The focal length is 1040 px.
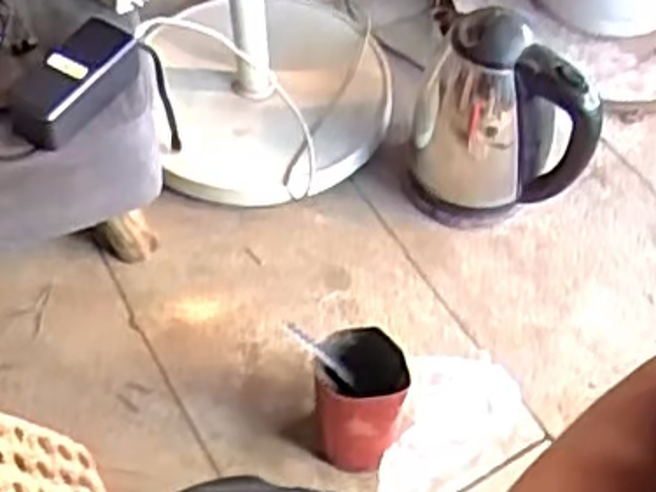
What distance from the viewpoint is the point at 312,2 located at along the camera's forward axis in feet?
4.286

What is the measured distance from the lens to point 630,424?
1.420ft

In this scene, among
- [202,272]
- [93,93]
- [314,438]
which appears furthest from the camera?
[202,272]

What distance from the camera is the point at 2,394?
106.3 cm

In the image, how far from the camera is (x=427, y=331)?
3.547 feet

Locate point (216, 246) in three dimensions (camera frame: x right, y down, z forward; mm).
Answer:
(-124, 0, 1150)

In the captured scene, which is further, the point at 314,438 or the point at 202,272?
the point at 202,272

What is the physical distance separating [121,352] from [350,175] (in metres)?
0.326

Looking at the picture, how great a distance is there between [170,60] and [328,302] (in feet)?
1.164

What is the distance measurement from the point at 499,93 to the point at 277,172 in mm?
262

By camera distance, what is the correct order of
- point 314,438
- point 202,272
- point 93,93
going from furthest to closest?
1. point 202,272
2. point 314,438
3. point 93,93

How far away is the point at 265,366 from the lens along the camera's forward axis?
1072 millimetres

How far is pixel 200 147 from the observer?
3.844ft

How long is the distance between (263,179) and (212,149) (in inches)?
2.65

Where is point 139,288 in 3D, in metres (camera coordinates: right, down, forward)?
(-0.203, 0.045, 1.113)

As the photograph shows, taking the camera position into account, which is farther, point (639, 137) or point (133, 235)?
point (639, 137)

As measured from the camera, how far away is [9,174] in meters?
0.941

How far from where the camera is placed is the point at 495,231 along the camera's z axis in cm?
116.7

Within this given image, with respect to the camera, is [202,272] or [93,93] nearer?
[93,93]

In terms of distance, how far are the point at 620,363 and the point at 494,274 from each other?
0.161 m

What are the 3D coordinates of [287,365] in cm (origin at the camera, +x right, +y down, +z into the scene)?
(-4.2, 12.3, 107.6)

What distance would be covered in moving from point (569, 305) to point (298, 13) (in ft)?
1.671

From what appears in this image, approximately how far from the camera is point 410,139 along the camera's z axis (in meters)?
1.187
